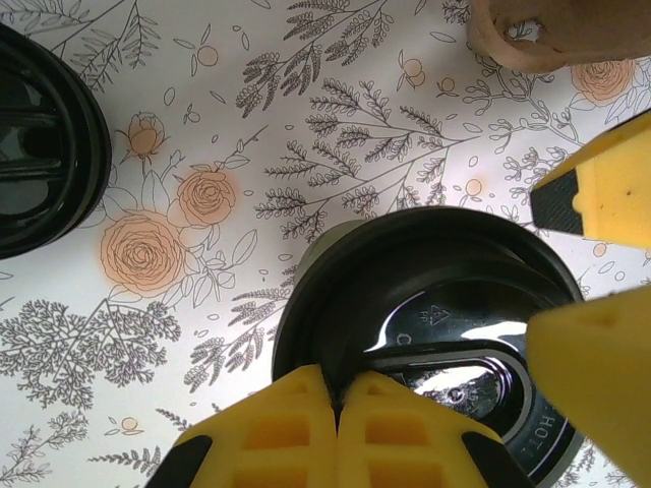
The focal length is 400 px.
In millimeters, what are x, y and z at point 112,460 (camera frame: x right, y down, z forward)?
(-114, 114, 207)

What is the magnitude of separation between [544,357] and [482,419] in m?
0.041

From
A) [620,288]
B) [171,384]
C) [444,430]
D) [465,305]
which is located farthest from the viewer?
[620,288]

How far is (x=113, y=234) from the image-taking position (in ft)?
0.621

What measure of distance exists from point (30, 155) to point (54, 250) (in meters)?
0.048

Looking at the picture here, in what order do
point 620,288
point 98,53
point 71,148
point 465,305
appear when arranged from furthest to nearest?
point 620,288
point 98,53
point 71,148
point 465,305

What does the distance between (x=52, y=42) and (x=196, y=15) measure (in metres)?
0.064

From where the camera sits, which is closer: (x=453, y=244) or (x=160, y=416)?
(x=453, y=244)

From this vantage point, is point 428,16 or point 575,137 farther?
point 575,137

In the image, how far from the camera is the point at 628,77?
21.7 cm

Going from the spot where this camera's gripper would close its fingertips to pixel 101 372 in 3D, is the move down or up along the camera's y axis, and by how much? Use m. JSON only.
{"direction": "down", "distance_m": 0.030}

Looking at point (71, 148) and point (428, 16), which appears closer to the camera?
point (71, 148)

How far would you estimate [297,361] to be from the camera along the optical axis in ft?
0.324

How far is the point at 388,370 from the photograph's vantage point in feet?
0.291

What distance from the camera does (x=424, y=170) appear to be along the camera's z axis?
0.208 metres

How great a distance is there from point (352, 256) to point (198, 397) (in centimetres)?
15.7

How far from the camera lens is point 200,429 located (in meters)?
0.066

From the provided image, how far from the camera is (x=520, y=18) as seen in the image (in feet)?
0.656

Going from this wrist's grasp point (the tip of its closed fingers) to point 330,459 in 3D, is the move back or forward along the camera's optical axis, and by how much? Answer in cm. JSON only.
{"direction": "back", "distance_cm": 3.6}

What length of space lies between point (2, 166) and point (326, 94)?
0.467 feet

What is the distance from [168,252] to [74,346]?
0.066m

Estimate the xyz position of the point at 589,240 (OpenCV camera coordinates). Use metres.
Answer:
(0.152, -0.002, 0.229)

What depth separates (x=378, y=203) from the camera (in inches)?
8.14

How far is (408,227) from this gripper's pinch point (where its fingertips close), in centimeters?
4.2

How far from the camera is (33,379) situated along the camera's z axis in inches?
7.65

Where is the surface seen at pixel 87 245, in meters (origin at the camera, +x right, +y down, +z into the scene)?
(-0.115, 0.000, 0.188)

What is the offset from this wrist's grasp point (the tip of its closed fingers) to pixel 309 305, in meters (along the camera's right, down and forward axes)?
(-0.006, -0.020, 0.001)
